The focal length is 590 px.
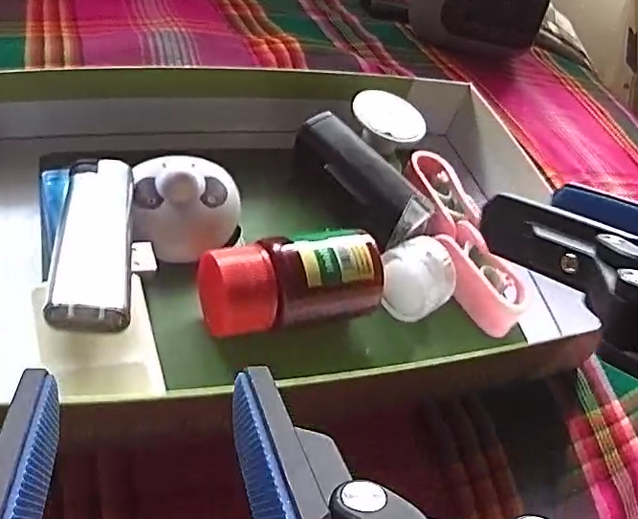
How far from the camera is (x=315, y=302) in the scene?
0.19 meters

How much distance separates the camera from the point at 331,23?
0.40 meters

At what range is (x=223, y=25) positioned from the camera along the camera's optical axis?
347 mm

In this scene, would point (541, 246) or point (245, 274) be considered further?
point (245, 274)

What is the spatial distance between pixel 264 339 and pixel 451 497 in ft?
0.28

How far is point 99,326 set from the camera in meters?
0.14

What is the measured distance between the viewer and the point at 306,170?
0.26 metres

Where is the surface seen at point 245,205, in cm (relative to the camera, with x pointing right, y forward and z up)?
(-3.0, 23.8, 2.2)

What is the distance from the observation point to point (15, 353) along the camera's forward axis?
163 mm

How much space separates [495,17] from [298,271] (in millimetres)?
317

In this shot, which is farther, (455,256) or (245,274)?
(455,256)

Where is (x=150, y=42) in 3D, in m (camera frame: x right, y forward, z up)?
(-0.089, 0.301, 0.120)

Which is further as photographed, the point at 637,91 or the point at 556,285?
the point at 637,91

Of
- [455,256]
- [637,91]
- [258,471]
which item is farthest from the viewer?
[637,91]

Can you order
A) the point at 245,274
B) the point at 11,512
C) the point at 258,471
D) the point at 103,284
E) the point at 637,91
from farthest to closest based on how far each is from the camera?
the point at 637,91
the point at 245,274
the point at 103,284
the point at 258,471
the point at 11,512

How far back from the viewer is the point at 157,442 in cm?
15.8

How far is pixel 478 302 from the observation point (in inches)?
9.08

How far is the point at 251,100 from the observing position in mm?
255

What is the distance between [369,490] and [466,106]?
25.3 cm

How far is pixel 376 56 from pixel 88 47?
0.19 metres

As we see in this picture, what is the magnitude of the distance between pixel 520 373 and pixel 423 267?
2.19 inches

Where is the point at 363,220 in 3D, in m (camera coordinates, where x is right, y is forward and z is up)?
(0.018, 0.239, 0.015)

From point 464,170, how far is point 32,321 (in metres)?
0.22
